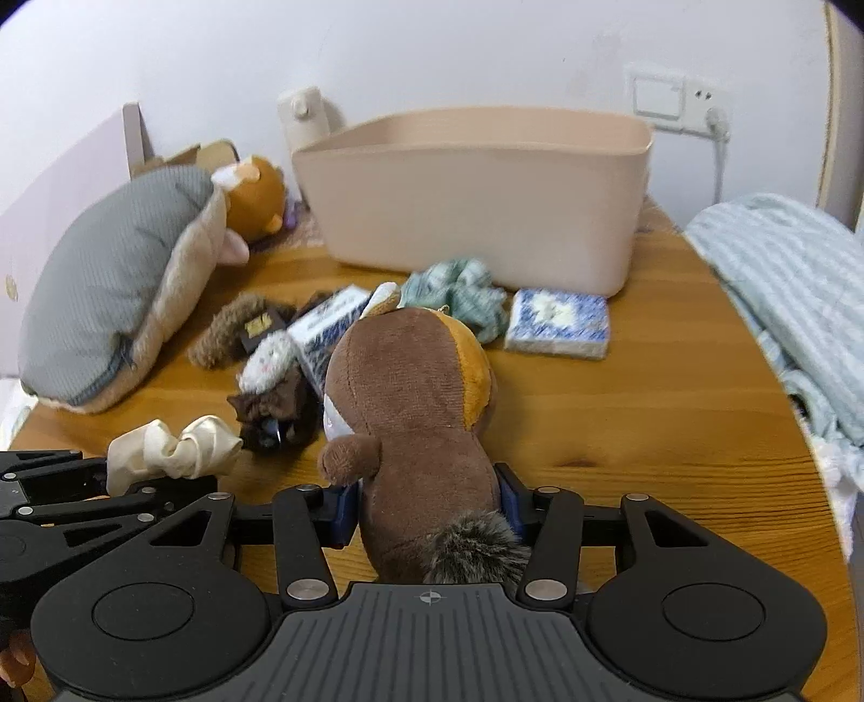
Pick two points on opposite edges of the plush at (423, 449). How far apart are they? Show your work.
Real size ≈ 4.8 cm
Edges: (322, 471), (479, 437)
Size in the image = √((479 − 322)² + (471 − 437)²) = 161 px
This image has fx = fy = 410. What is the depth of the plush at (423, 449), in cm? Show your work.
Distance from the camera = focal length × real size ÷ size in the image = 410 × 4.8 ÷ 161 = 12.2 cm
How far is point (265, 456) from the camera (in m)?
0.227
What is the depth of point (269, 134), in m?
0.517
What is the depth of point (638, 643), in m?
0.042
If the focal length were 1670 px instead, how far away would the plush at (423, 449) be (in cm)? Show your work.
Distance from the camera = focal length × real size ÷ size in the image = 1670 × 4.8 ÷ 161 = 49.8 cm
